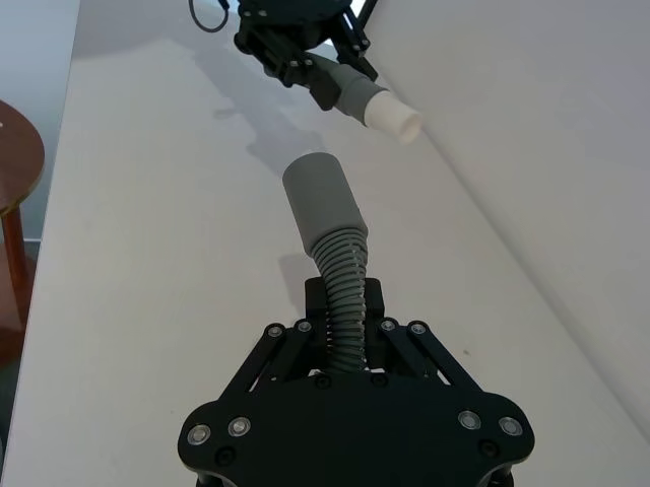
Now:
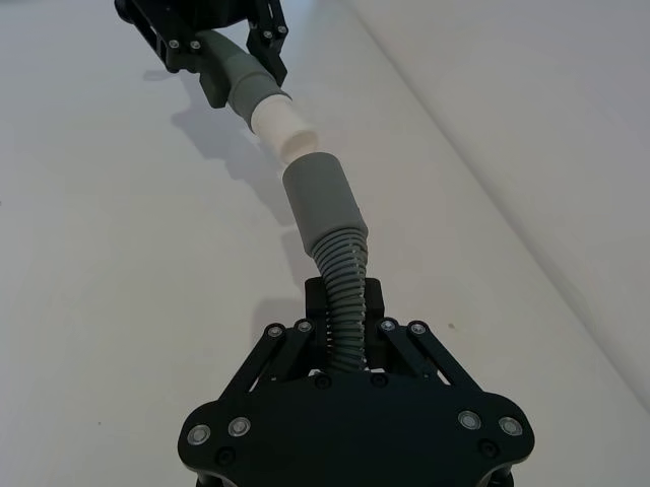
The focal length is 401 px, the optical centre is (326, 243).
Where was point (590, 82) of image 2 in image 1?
[593, 143]
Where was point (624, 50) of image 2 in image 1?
[622, 117]
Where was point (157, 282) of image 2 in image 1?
[216, 304]
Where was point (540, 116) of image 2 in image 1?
[549, 170]
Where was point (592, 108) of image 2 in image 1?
[596, 165]
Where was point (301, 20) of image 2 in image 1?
hidden
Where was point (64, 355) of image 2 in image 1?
[143, 361]
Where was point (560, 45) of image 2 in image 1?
[566, 109]
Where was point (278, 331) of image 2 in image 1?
on the gripper
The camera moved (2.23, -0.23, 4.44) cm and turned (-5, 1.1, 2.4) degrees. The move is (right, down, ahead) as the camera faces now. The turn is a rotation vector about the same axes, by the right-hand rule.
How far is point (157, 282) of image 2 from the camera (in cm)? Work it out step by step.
Match in image 1: (216, 304)
Lens distortion: small
Without the rotation = (216, 304) rotated by (5, -1.1, -2.4) degrees = (211, 273)
Disparity in x = 211 - 157 = 54 px
Pixels from centre = 211 - 326 = -115 px
Depth = (focal length × move right - pixels from centre × move ahead) / disparity = (401 × 2.23 - (-115) × 4.44) / 54 = (894.23 - (-510.6)) / 54 = 1404.83 / 54 = 26.0 cm
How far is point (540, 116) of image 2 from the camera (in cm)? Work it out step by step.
Match in image 1: (549, 170)
Lens distortion: small
Without the rotation = (549, 170) rotated by (5, -1.1, -2.4) degrees = (540, 125)
Disparity in y = 125 - 116 = 9 px, too small to triangulate
Depth by eye ≈ 46.3 cm
